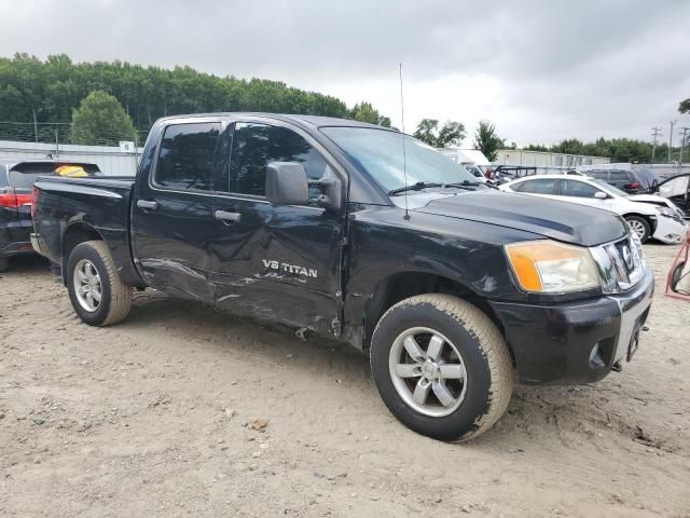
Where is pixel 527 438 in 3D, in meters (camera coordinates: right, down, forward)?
(1.05, 1.04, 3.22)

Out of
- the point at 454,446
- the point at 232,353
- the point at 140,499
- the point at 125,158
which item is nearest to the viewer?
the point at 140,499

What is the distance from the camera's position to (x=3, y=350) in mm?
4465

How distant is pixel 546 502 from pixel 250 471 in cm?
142

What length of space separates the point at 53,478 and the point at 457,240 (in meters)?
2.33

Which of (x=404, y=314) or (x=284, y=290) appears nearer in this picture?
(x=404, y=314)

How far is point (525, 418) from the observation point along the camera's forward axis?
3.46m

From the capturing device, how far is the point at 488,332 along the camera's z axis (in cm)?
288

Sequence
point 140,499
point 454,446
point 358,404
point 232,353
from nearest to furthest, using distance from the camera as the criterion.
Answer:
point 140,499
point 454,446
point 358,404
point 232,353

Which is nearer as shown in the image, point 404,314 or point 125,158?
point 404,314

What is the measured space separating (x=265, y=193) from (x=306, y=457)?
1589 mm

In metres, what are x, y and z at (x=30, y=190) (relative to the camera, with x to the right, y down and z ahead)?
(-4.15, -0.90, 7.38)

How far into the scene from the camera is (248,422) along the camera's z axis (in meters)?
3.32

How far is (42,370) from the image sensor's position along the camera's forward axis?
13.3 ft

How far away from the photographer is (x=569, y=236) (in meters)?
2.84

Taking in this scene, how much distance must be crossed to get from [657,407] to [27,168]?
313 inches

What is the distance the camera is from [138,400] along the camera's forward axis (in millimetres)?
3596

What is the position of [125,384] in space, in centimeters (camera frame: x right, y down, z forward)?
(-151, 87, 385)

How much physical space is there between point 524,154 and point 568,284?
54.1 m

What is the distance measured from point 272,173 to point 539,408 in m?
2.25

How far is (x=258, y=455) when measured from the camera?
2951mm

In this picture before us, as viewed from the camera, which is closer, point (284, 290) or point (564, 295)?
point (564, 295)

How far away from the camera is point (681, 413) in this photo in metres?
3.57
